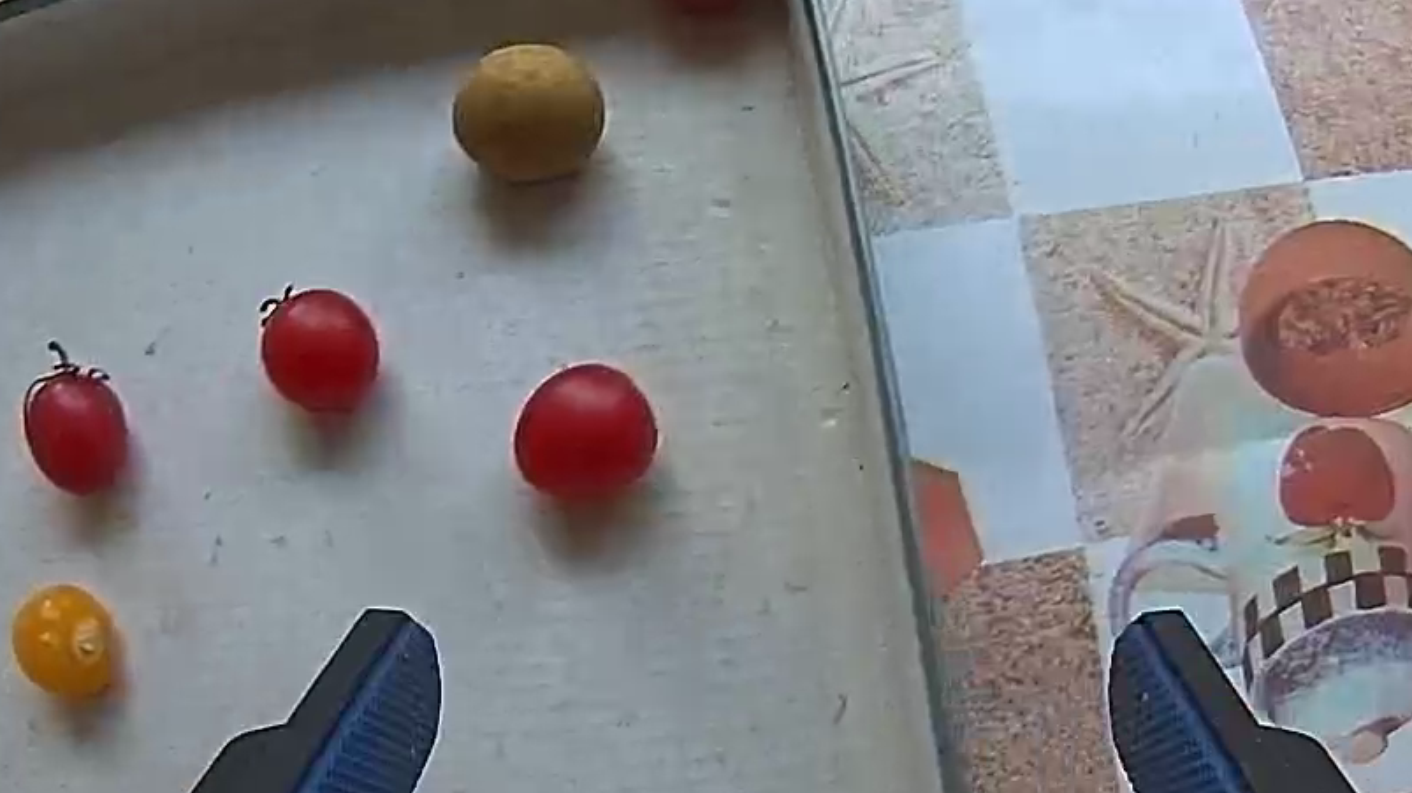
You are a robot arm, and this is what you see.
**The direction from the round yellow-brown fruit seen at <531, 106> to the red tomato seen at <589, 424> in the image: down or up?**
down

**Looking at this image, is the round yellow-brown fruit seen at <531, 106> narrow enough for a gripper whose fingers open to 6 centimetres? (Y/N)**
Y

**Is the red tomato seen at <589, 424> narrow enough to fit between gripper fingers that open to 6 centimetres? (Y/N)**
Y

